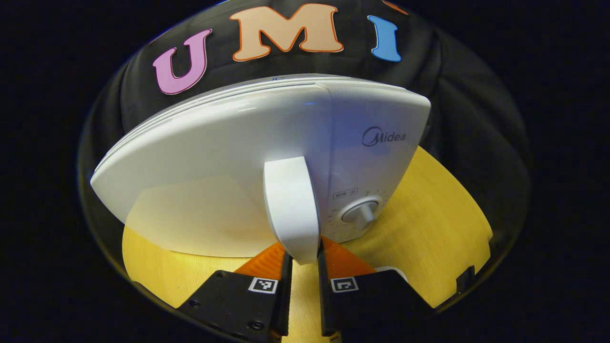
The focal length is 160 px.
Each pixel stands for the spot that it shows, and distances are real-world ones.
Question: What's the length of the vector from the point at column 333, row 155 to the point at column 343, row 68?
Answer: Looks like 49 centimetres.

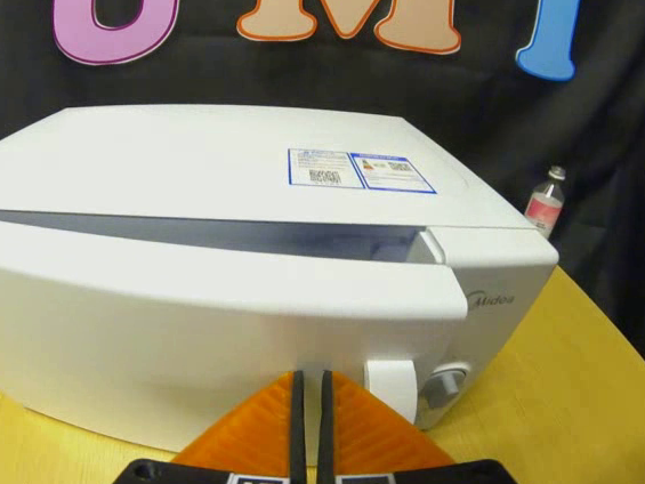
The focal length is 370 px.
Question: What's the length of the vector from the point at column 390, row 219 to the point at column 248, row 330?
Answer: Looks like 8 centimetres.

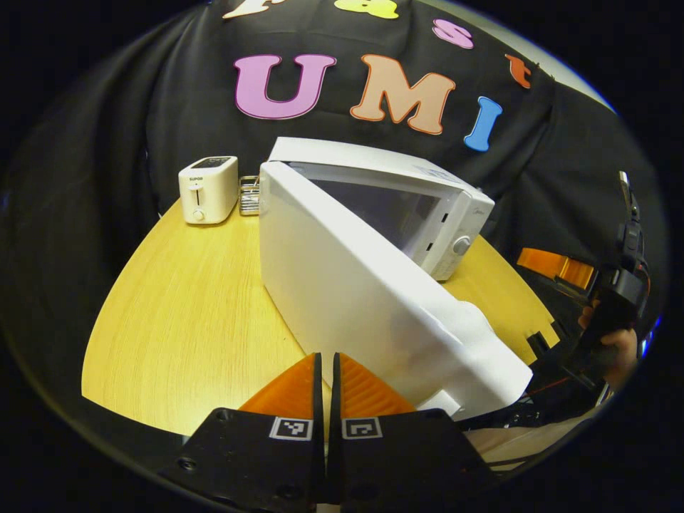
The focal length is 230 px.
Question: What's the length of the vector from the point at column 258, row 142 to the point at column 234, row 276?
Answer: Looks like 51 centimetres.

